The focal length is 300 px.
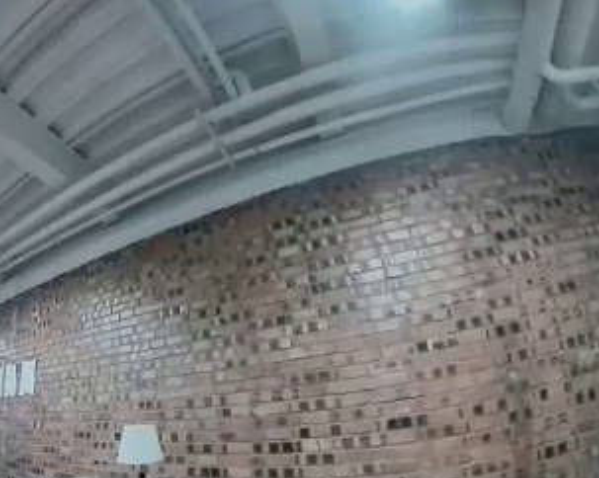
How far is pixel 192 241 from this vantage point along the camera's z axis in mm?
1748

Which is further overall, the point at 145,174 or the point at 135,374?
the point at 145,174

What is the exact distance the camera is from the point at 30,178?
5.521 feet

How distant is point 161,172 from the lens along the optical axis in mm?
1603

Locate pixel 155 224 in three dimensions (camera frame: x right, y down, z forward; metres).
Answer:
(-0.943, -0.138, 1.881)

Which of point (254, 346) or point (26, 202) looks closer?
point (254, 346)

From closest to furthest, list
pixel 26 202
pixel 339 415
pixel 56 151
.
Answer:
pixel 339 415 → pixel 56 151 → pixel 26 202

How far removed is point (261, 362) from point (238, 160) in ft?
4.251

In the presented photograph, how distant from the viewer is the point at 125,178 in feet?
6.378

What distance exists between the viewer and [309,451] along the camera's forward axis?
3.621 ft

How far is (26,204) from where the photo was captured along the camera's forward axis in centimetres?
183.9

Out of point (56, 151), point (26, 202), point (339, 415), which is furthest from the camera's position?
point (26, 202)

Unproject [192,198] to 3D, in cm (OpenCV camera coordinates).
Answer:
(-67.2, -28.8, 191.5)

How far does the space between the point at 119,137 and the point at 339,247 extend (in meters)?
1.560

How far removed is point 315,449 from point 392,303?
28.40 inches

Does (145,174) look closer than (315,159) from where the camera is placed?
Yes

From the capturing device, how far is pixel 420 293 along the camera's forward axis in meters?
1.401

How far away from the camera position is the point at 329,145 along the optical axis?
1913 mm

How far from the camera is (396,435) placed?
1.110 meters

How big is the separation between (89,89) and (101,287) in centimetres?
129.8

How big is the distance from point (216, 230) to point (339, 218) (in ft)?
2.261

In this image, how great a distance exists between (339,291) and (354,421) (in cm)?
58.7

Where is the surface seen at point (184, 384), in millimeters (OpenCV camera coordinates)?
(-547, 733, 1310)
